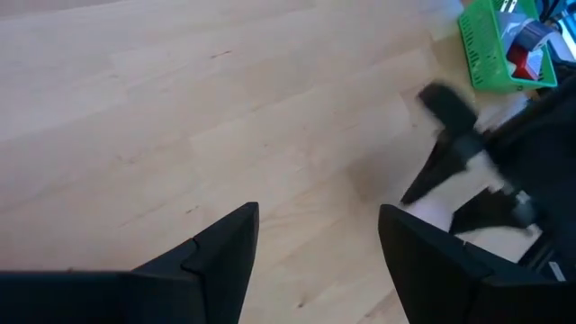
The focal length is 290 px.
The off-center distance of the basket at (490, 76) from the gripper centerline is 27 centimetres right.
The estimated depth of the basket from the camera is 41 centimetres.
Pointing the TCP at the basket means moving it in the image up.
